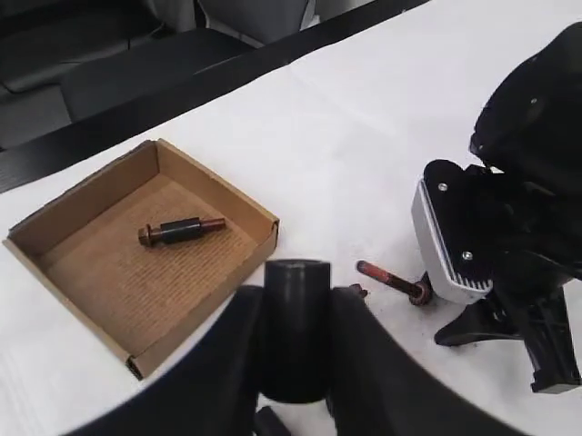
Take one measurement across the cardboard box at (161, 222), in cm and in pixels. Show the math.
Real size ≈ 15.6 cm
Edge pixels: (72, 312), (213, 171)
Size in the image = sqrt((213 - 72)^2 + (312 - 171)^2) = 199 px
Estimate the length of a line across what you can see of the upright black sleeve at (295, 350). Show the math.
Real size ≈ 3.3 cm
Edge pixels: (295, 259), (295, 403)
Size in the image = 403 - 259 = 144 px
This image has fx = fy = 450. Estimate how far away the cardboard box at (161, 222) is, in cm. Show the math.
Depth = focal length * real size / size in the image = 450 * 15.6 / 199 = 35.3 cm
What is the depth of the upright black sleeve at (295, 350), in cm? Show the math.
Depth = focal length * real size / size in the image = 450 * 3.3 / 144 = 10.3 cm
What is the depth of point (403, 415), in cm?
6.4
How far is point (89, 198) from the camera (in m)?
0.39
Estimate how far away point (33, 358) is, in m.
0.33
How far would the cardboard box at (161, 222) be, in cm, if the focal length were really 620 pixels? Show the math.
Depth = focal length * real size / size in the image = 620 * 15.6 / 199 = 48.6 cm
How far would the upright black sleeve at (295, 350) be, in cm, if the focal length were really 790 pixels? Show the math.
Depth = focal length * real size / size in the image = 790 * 3.3 / 144 = 18.1 cm
